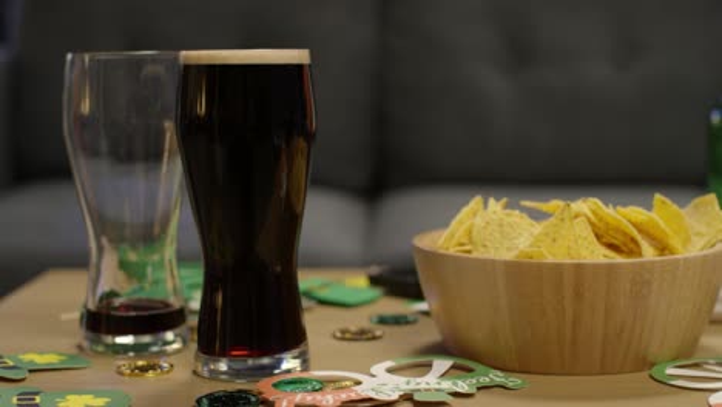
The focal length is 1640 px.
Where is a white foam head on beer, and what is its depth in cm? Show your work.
Position in the image: (246, 57)
Edge pixels: (181, 57), (309, 56)
Apparent span = √((309 - 181)² + (57 - 56)²) = 128 px
Real span ≈ 7.7 cm
Depth = focal length × real span / apparent span = 1640 × 7.7 / 128 = 98.7 cm
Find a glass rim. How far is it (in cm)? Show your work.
Position in the image: (121, 54)
Edge pixels: (65, 54), (178, 53)
Apparent span = √((178 - 65)² + (54 - 53)²) = 113 px
Real span ≈ 7.4 cm
Depth = focal length × real span / apparent span = 1640 × 7.4 / 113 = 107.4 cm
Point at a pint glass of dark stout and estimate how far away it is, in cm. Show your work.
Position in the image: (249, 204)
Edge pixels: (246, 50), (252, 380)
Apparent span = √((252 - 246)² + (380 - 50)²) = 330 px
Real span ≈ 20.2 cm
Depth = focal length × real span / apparent span = 1640 × 20.2 / 330 = 100.4 cm
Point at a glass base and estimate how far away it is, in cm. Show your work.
Position in the image: (252, 366)
Edge pixels: (195, 370), (307, 361)
Apparent span = √((307 - 195)² + (370 - 361)²) = 112 px
Real span ≈ 7.0 cm
Depth = focal length × real span / apparent span = 1640 × 7.0 / 112 = 102.5 cm
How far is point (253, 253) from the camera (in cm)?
100.9
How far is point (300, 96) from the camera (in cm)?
100.3
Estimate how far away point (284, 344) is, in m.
1.02
